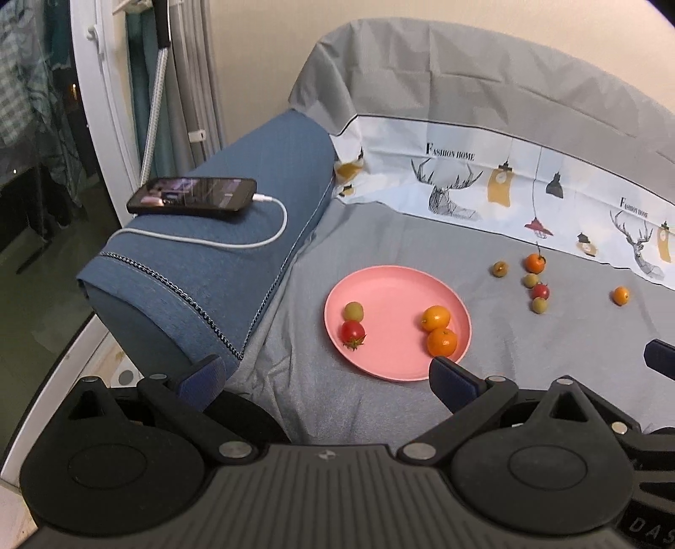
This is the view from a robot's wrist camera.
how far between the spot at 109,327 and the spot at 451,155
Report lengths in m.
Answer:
Straight line: 0.745 m.
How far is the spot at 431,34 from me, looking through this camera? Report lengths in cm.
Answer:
About 54.0 cm.
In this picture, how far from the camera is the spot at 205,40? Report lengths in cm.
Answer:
The spot at 205,40 sits about 73.1 cm away.
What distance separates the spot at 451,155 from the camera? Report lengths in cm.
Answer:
Roughly 66.6 cm.
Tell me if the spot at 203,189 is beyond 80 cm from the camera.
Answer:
No.
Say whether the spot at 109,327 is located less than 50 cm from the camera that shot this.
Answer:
Yes.
